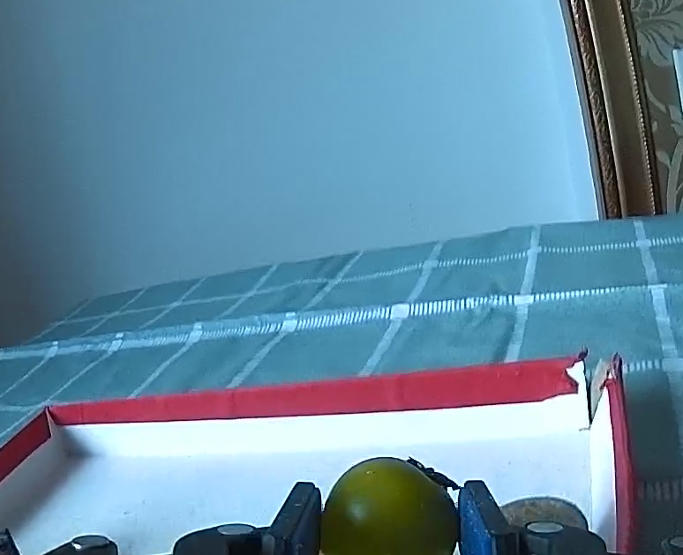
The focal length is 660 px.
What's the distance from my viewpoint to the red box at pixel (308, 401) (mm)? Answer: 314 mm
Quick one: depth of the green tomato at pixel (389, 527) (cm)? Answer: 12.0 cm
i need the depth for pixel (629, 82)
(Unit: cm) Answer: 70.3 cm
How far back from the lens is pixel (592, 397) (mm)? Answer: 265 mm
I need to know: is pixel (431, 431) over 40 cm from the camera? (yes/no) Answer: no
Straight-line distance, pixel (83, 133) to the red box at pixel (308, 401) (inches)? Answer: 27.5 in
